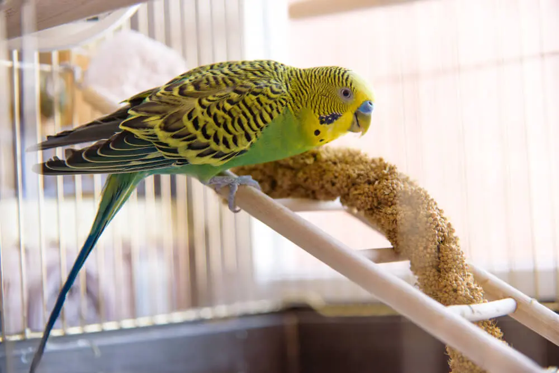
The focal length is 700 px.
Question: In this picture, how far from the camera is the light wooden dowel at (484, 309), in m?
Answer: Around 0.343 metres.

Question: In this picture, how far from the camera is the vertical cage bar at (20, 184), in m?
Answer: Around 0.437 metres.

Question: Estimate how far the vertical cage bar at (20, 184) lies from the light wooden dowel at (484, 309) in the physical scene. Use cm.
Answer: My estimate is 28.4 centimetres.

